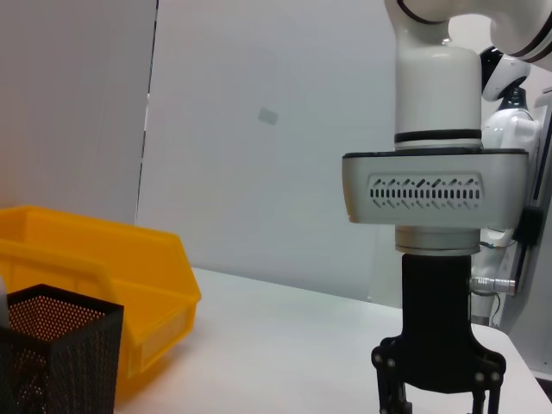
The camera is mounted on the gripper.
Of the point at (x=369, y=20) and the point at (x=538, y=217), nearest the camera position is the point at (x=369, y=20).
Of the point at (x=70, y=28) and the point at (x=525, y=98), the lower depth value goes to the point at (x=70, y=28).
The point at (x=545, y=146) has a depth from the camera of 1.858 m.
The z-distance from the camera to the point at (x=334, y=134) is 0.813 m.
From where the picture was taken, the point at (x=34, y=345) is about 0.298 m away.
